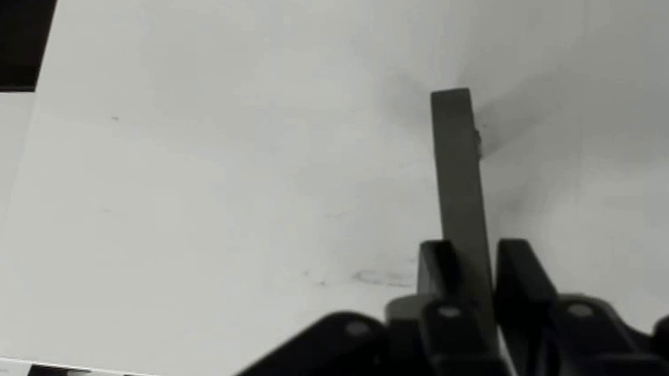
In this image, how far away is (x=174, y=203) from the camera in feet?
0.746

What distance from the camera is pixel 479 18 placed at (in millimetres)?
227

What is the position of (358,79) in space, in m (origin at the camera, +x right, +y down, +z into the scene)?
(0.009, -0.037, 0.229)

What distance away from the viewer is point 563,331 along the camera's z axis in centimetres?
12.0

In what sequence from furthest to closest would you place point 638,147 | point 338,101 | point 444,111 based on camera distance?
point 338,101
point 638,147
point 444,111

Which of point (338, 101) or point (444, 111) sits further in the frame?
point (338, 101)

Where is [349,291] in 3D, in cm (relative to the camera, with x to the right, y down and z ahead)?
(0.5, 3.3, 20.6)

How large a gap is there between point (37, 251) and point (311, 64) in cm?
11.6

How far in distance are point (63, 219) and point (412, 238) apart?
123mm

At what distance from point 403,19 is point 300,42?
0.123ft

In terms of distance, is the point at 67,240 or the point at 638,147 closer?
the point at 638,147

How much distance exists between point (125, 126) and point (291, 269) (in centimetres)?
8.4

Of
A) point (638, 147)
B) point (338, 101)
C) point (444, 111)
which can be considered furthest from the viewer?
point (338, 101)

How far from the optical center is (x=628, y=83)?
8.33 inches

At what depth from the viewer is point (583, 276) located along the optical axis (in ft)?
0.644

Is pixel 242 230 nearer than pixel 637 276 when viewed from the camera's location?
No

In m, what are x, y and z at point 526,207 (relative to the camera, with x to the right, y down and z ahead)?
(0.061, 0.006, 0.205)

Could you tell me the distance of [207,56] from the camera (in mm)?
244

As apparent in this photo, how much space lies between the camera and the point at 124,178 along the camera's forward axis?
0.770ft

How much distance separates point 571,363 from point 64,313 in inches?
6.75

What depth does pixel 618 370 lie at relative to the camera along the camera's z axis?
9.9 centimetres

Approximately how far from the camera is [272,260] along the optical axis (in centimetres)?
21.4
